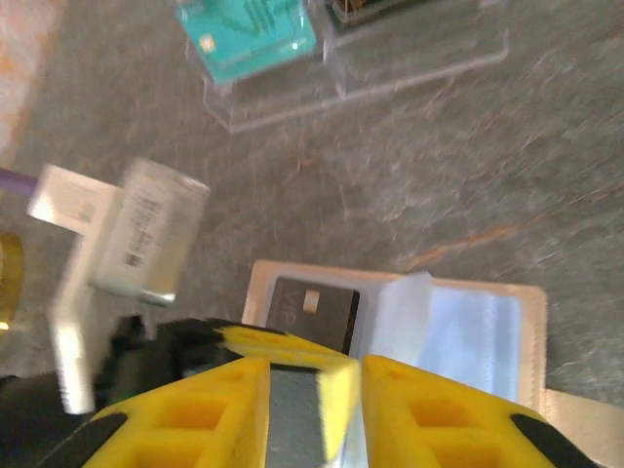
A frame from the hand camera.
<question>What's the depth to the spot at (x=82, y=406)? A rough figure will do.</question>
<answer>The depth is 4 inches.</answer>
<question>Tell me the distance from the viewpoint to the spot at (x=145, y=249). A rough figure will do.</question>
<answer>Its depth is about 5 inches.</answer>
<question>Let me know the depth of the spot at (x=575, y=160). A rough figure will do.</question>
<answer>Maybe 7 inches.</answer>
<question>How distant is the spot at (x=221, y=103) from the spot at (x=573, y=252)? A rough figure will do.</question>
<answer>Looks like 11 inches.</answer>
<question>For this photo, is the spot at (x=221, y=103) or the spot at (x=41, y=44) closer to the camera?</question>
<answer>The spot at (x=221, y=103) is closer.</answer>
<question>Does the camera see the spot at (x=573, y=252) from a shorter distance than the spot at (x=147, y=150)? True or false?</question>
<answer>true</answer>
<question>What is the true 3D distance from the spot at (x=575, y=160) to the spot at (x=145, y=249)? A rough figure will do.</question>
<answer>My estimate is 7 inches.</answer>
<question>Now find how far the spot at (x=82, y=406) is from the spot at (x=41, y=44). A rough figure will do.</question>
<answer>My estimate is 27 inches.</answer>
